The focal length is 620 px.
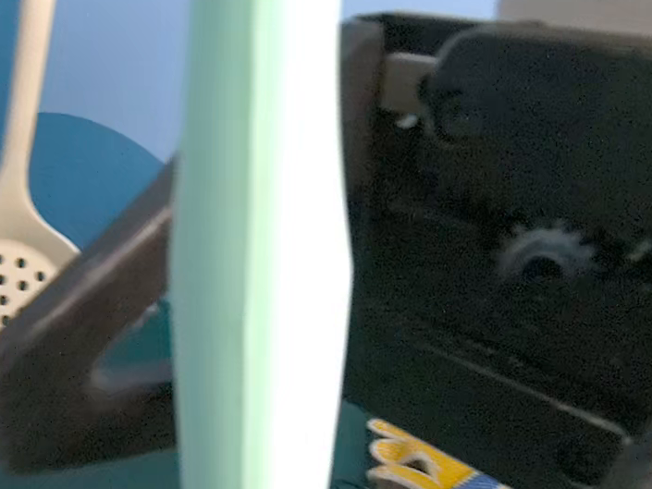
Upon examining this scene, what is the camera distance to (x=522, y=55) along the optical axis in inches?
3.84

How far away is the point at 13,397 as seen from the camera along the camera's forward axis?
0.236 feet

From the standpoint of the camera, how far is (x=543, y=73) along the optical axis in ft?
0.32

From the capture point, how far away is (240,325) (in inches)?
1.81

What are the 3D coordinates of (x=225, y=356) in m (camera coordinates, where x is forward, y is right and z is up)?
(0.047, -0.008, -0.008)

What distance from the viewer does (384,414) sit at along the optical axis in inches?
4.88

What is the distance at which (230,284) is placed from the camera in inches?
1.80

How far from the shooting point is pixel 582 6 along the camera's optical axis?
0.11m

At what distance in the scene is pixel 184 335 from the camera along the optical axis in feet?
0.16

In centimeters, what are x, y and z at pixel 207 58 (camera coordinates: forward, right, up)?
(4.6, -0.9, 1.2)

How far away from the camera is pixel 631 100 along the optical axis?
9.3 centimetres
